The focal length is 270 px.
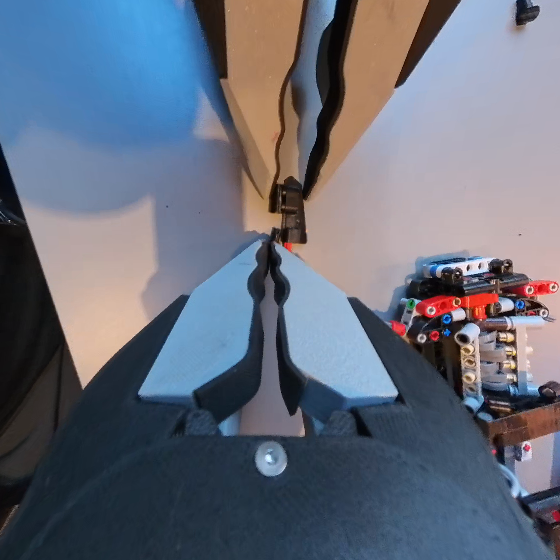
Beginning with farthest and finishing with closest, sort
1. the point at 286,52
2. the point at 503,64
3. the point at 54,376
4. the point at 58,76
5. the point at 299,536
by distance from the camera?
1. the point at 54,376
2. the point at 503,64
3. the point at 58,76
4. the point at 286,52
5. the point at 299,536

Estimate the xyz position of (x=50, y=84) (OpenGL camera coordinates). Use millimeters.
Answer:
(-114, 97, -128)

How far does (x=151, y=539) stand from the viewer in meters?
0.041

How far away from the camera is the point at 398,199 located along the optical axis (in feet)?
0.563

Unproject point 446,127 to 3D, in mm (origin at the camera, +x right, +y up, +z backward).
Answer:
(103, 96, -171)

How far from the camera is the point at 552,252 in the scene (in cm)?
19.8

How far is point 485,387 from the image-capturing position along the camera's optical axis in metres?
0.162

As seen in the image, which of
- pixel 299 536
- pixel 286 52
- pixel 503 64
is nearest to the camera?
pixel 299 536

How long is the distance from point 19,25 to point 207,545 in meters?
0.214

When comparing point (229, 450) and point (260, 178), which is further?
point (260, 178)

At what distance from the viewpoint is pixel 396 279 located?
179 millimetres

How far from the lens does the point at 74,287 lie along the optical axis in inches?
5.61

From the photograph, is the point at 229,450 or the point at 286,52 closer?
the point at 229,450

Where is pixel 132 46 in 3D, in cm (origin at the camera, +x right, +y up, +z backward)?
(-7.6, 12.0, -13.2)

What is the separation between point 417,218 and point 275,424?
0.159m

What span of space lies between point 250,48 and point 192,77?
6.9 centimetres

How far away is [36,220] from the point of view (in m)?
0.135

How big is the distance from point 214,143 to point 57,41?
0.087 meters

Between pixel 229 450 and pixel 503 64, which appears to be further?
pixel 503 64

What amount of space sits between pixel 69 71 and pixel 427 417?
0.204m

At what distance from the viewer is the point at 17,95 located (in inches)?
4.94

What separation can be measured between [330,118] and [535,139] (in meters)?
0.165

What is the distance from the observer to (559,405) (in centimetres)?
14.6
